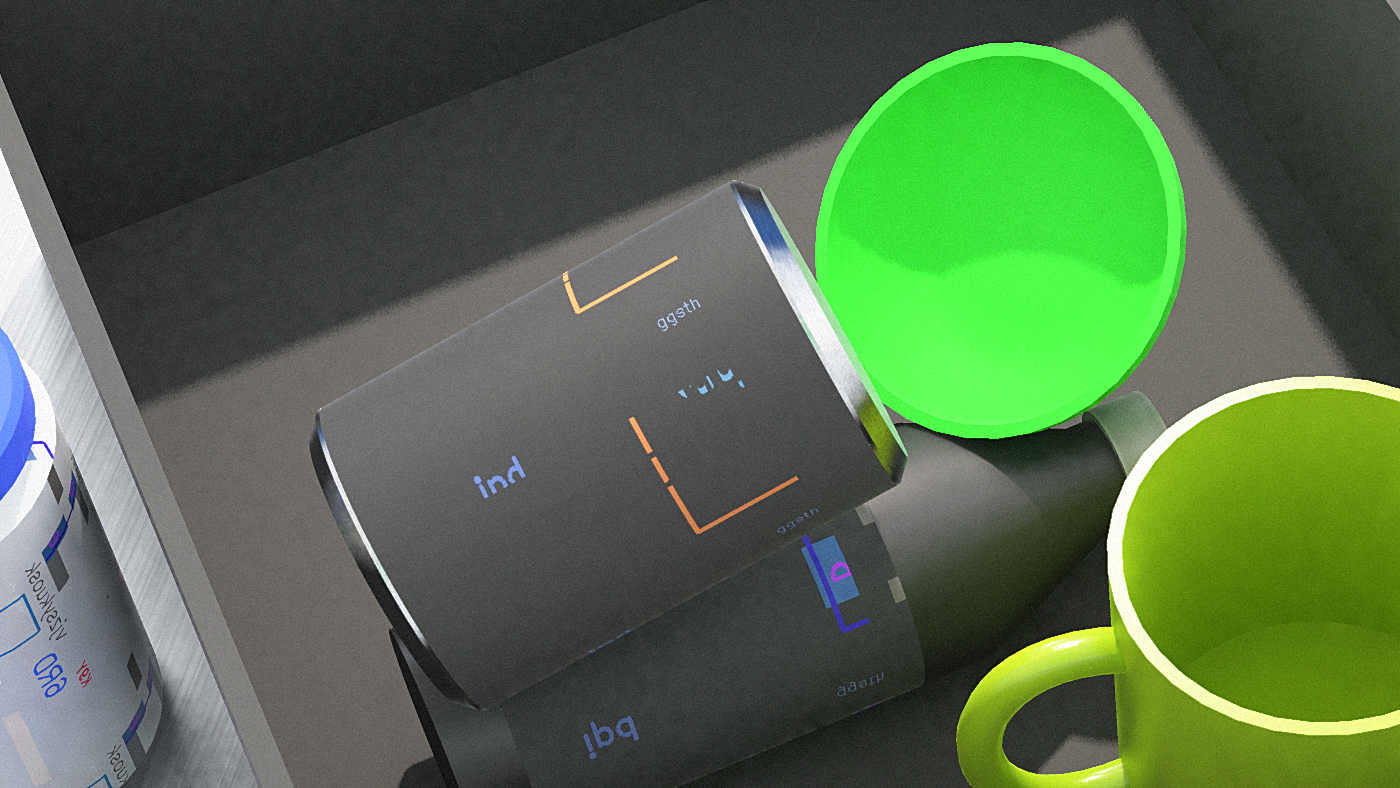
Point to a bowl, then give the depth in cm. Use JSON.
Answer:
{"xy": [1002, 240], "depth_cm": 98.6}

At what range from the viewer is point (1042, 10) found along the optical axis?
1.101 m

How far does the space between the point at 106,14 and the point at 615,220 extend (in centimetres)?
14.0

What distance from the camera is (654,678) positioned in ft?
3.074

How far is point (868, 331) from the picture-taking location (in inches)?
38.73

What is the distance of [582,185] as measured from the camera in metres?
1.084

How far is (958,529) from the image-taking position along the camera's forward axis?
947mm

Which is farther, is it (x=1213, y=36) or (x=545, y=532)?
(x=1213, y=36)

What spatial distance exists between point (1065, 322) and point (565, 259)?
0.500 feet

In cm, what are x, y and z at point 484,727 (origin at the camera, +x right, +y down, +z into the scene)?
(-4.7, 7.3, 93.2)

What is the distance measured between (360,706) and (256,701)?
0.135m

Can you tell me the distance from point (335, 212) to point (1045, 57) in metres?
0.216

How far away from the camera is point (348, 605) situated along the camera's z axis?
1.019 metres

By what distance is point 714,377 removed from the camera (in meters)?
0.870

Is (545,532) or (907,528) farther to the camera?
(907,528)

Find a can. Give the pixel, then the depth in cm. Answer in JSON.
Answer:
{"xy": [604, 448], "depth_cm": 87.2}

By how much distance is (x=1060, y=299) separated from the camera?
97.8 cm

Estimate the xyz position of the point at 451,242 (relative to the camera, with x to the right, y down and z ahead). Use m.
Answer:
(-0.063, -0.039, 1.078)

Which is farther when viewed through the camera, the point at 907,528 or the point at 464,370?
the point at 907,528
